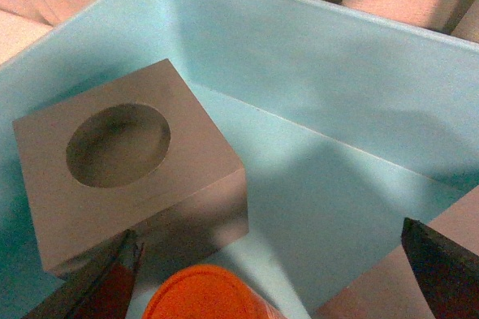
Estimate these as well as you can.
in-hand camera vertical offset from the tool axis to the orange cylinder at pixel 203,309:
Down 2 cm.
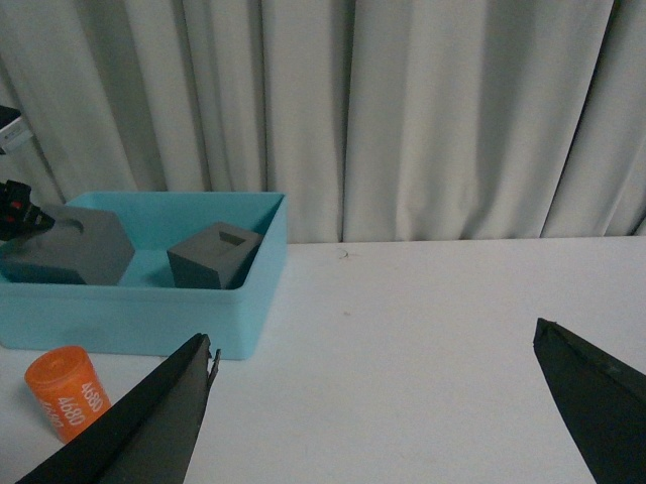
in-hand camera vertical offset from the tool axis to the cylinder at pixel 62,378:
Down 18 cm.
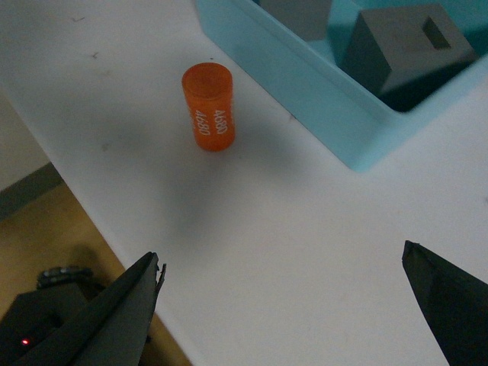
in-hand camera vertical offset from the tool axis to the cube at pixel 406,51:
Up 4 cm.
